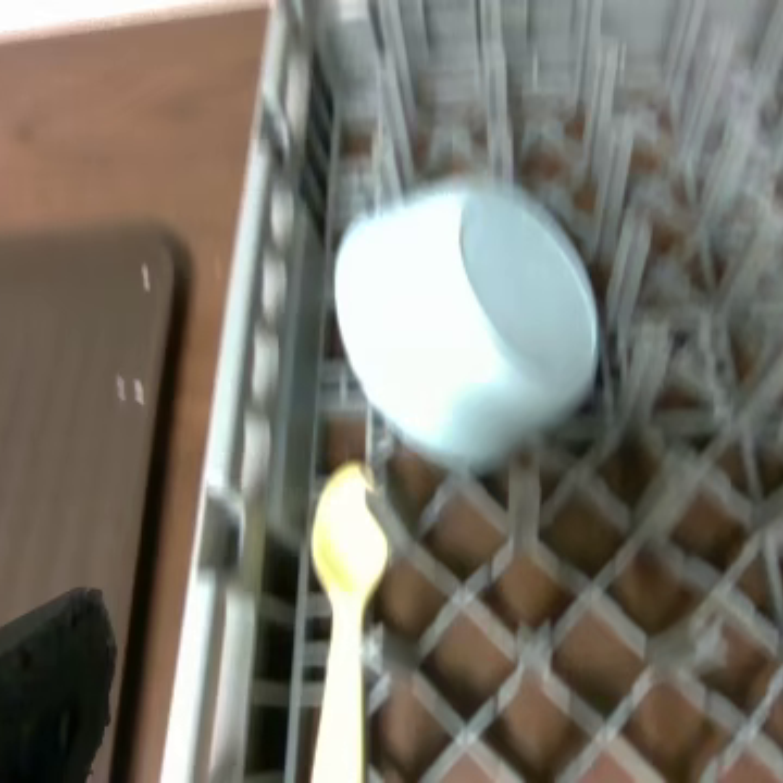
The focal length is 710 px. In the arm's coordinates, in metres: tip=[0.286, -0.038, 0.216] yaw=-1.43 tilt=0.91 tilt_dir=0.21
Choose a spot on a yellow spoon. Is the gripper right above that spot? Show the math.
Yellow spoon: at (349, 536)
Going straight down, the gripper lands at: (499, 721)
Error right in the image ≈ -0.061 m
Error up in the image ≈ 0.071 m
Image right, in the arm's axes = (cos(yaw), sin(yaw)) = (cos(-1.43), sin(-1.43)) = (0.140, -0.990)
Image up, in the arm's axes = (-sin(yaw), cos(yaw)) = (0.990, 0.140)
Move = error right × image right + error up × image up = -0.061 × (0.140, -0.990) + 0.071 × (0.990, 0.140) = (0.062, 0.070) m
New position = tip + move = (0.286, -0.038) + (0.062, 0.070) = (0.348, 0.032) m
Length of the move = √(0.062² + 0.070²) = 0.094 m
Lined up (within 0.02 m)? 0.094 ≥ 0.02, so no
